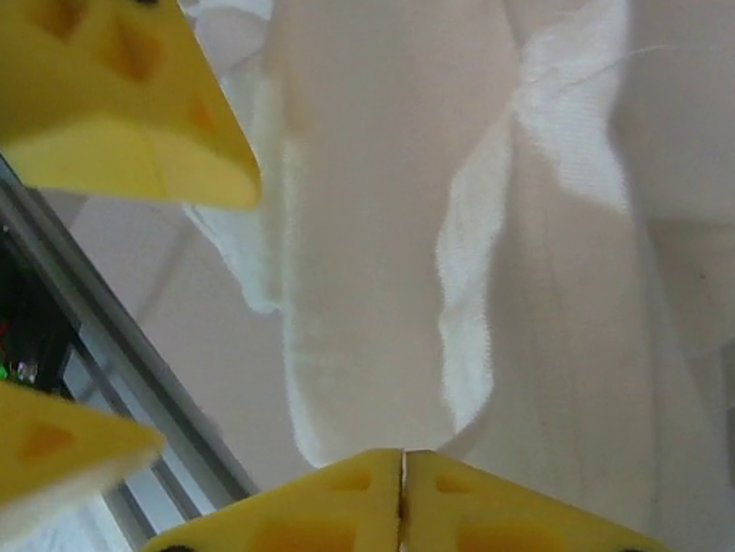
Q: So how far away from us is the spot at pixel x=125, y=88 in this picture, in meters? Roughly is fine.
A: About 0.10 meters
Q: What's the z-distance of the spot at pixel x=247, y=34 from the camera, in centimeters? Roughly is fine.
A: About 19 centimeters
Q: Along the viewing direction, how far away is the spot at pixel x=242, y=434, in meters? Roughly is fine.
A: About 0.27 meters
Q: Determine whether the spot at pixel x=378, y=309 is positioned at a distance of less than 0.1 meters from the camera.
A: No
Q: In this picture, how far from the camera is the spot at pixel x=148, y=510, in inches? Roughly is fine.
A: About 12 inches
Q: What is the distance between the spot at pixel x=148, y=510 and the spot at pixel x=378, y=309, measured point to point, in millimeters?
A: About 226 millimeters
